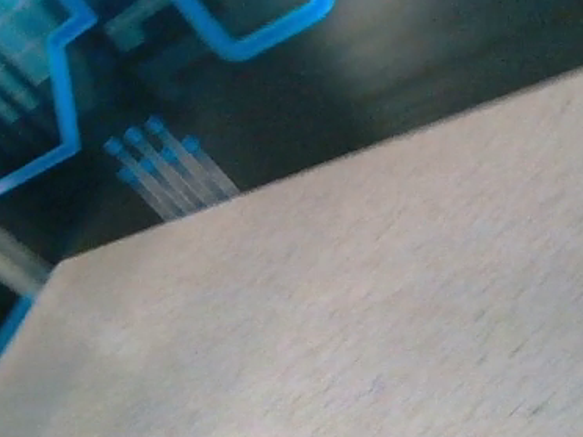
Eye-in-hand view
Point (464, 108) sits 54.6 centimeters from the camera.
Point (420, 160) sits 54.2 centimeters from the camera.
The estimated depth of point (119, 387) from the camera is 59.7 centimeters.
